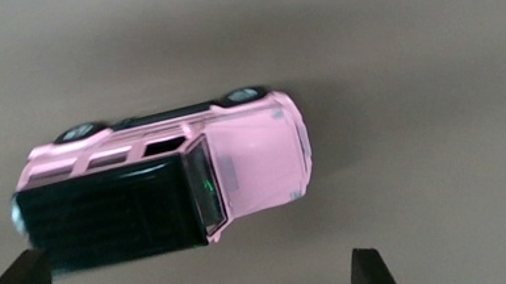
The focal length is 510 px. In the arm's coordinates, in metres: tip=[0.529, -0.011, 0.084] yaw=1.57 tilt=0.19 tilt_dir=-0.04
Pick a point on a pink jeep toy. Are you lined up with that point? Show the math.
Pink jeep toy: pixel (147, 186)
Going straight down, the gripper lands at: (209, 197)
Offset right in the image ≈ -0.023 m
Offset up in the image ≈ 0.011 m
Image right, in the arm's axes = (cos(yaw), sin(yaw)) = (cos(1.57), sin(1.57)) = (0.001, 1.000)
Image up, in the arm's axes = (-sin(yaw), cos(yaw)) = (-1.000, 0.001)
Move = offset right * image right + offset up * image up = -0.023 * (0.001, 1.000) + 0.011 * (-1.000, 0.001) = (-0.011, -0.023) m
Goal = tip + move = (0.529, -0.011) + (-0.011, -0.023) = (0.518, -0.034) m
Length of the move = sqrt((-0.011)^2 + (-0.023)^2) = 0.025 m
Lined up (within 0.02 m)? 0.025 >= 0.02, so no
